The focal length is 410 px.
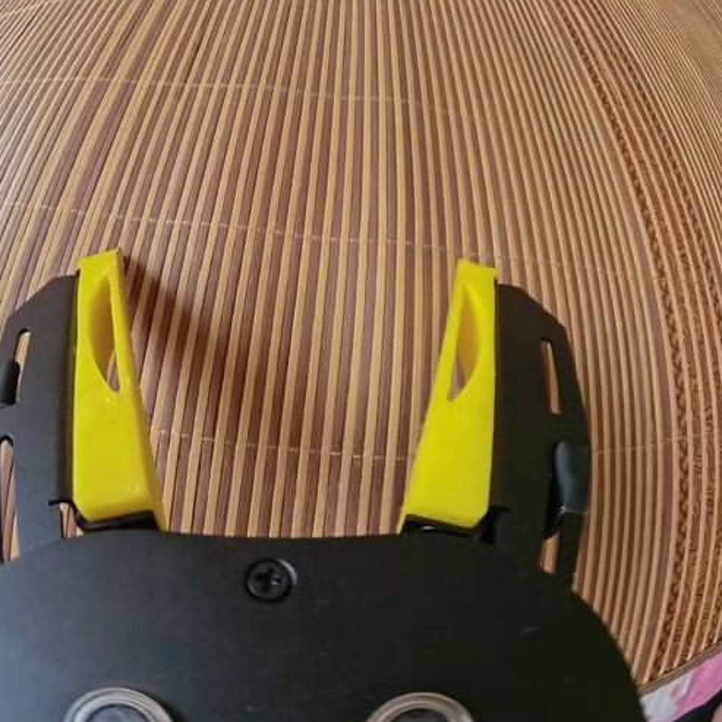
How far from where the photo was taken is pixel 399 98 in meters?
0.22

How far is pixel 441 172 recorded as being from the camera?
8.26 inches

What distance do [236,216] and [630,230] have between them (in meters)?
0.24

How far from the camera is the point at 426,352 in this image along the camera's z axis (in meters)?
0.19

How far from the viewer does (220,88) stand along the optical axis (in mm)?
199

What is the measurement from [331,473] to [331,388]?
0.04m

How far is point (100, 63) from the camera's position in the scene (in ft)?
0.62

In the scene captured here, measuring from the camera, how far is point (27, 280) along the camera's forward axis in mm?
164

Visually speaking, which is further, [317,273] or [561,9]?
[561,9]

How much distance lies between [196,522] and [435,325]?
5.26 inches

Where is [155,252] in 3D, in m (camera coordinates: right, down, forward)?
(-0.098, -0.049, 0.176)

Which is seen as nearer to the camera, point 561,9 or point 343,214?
point 343,214

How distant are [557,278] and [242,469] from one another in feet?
0.59

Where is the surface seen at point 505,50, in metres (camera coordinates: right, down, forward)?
(0.121, -0.223, 0.245)

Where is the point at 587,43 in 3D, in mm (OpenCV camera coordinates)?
(221, -262, 269)

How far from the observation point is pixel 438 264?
19.8 cm

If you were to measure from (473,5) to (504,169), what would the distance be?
0.592 ft

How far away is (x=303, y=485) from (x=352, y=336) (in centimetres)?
6.7

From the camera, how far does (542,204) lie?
0.22m

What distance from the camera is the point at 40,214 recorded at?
0.558ft

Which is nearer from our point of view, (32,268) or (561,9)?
(32,268)
